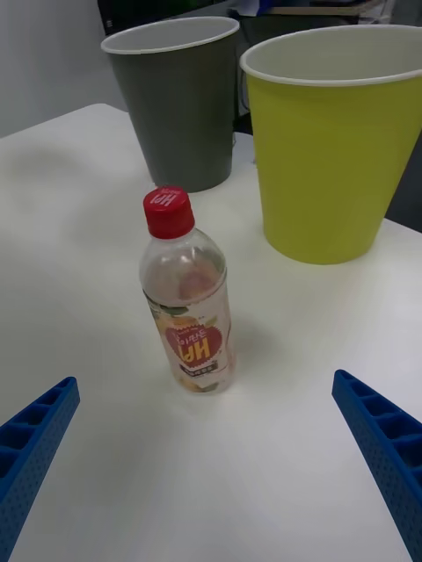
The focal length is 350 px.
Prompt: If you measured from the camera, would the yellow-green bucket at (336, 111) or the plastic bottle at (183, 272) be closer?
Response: The plastic bottle

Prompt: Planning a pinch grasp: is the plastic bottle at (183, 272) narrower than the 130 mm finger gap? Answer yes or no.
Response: Yes

